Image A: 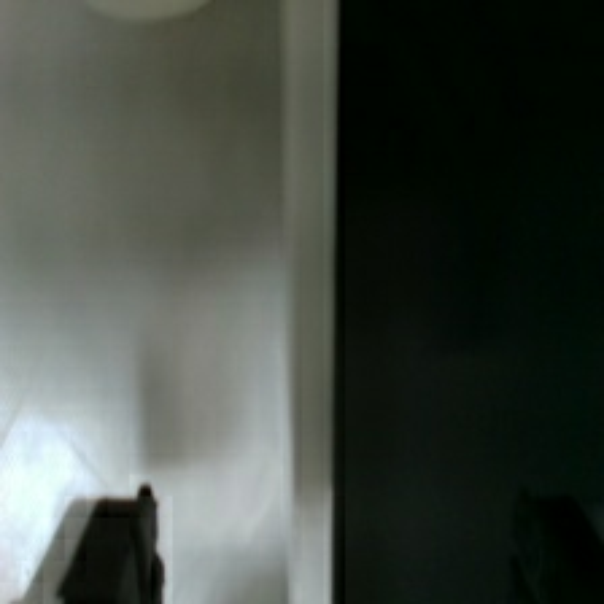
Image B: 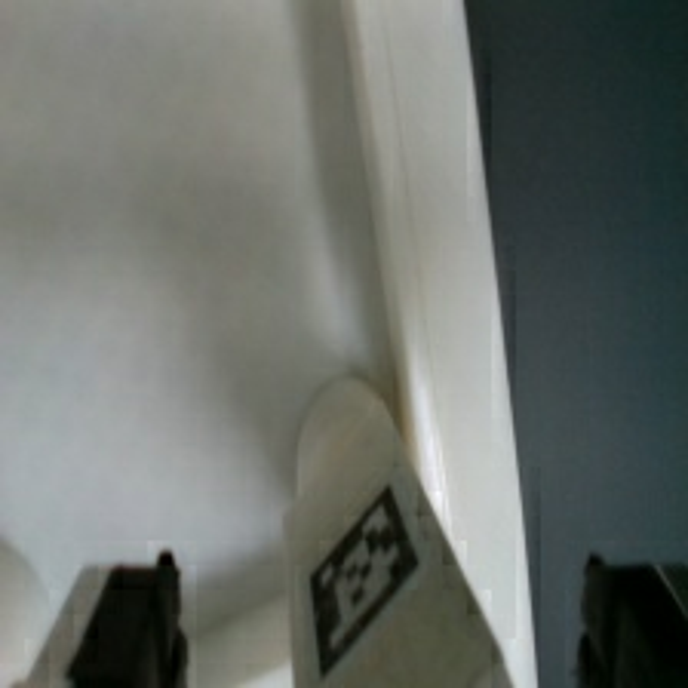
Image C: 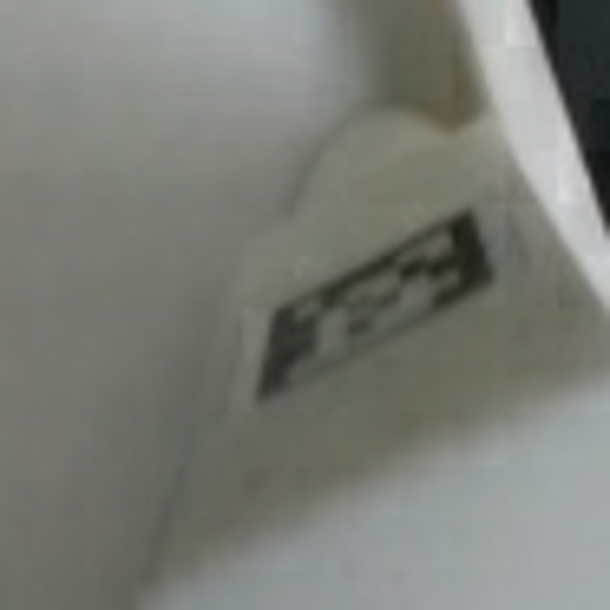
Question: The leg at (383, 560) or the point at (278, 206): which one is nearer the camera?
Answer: The leg at (383, 560)

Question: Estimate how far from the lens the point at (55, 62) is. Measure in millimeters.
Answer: 148 millimeters

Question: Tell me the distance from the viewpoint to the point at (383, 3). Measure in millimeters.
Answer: 144 millimeters

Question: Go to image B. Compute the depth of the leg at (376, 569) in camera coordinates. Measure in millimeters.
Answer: 91 millimeters

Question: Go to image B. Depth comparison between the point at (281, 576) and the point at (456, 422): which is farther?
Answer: The point at (281, 576)

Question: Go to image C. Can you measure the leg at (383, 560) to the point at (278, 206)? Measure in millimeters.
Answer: 81 millimeters

